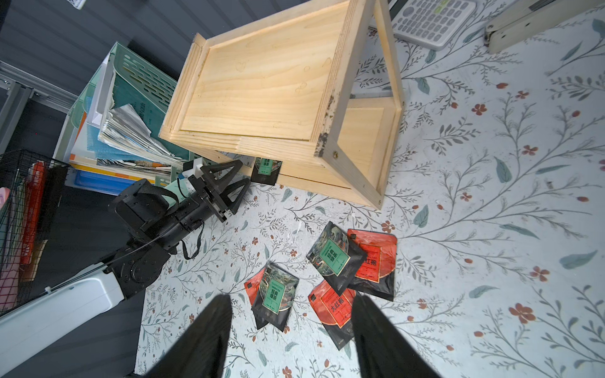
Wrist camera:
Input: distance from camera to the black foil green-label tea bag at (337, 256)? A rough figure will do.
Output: 14 inches
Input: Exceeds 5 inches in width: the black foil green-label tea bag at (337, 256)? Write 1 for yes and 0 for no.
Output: 0
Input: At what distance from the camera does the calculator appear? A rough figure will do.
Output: 15 inches
